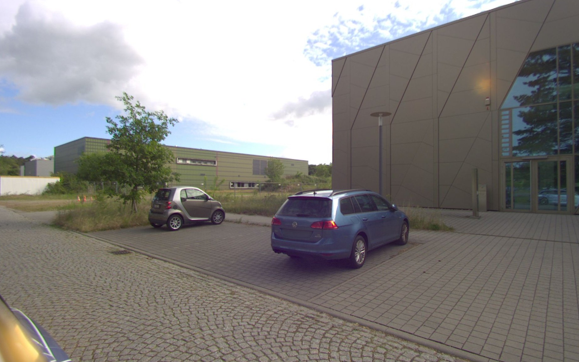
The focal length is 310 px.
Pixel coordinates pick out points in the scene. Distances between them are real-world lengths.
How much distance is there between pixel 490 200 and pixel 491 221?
4.25 m

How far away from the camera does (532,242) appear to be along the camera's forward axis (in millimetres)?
7980

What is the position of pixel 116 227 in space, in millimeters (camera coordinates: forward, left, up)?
(11770, 6593, -1706)

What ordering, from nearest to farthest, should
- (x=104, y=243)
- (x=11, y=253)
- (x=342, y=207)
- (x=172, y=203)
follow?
1. (x=342, y=207)
2. (x=11, y=253)
3. (x=104, y=243)
4. (x=172, y=203)

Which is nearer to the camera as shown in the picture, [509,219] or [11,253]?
[11,253]

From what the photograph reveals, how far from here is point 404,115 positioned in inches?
727

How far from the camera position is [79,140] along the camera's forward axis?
59.1 metres

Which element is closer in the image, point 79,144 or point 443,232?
point 443,232

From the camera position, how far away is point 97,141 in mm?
58525

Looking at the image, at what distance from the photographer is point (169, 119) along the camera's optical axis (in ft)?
46.7

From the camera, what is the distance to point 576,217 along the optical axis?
1234 cm

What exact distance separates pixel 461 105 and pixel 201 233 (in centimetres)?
1458

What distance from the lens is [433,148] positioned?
17360mm

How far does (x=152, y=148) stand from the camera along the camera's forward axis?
45.6ft

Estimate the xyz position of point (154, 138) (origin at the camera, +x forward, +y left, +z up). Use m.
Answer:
(14.08, 6.16, 1.88)

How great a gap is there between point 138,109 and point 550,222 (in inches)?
666

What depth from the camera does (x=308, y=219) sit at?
5.62 meters

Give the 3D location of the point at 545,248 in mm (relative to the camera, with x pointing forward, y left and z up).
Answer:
(7272, -5921, -1519)

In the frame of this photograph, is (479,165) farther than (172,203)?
Yes

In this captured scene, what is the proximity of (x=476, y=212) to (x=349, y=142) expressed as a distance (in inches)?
375

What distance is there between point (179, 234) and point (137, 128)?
20.8ft

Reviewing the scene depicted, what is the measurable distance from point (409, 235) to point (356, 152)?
12.8m

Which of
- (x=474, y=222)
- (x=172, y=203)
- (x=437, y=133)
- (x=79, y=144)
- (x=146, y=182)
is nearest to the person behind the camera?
(x=172, y=203)
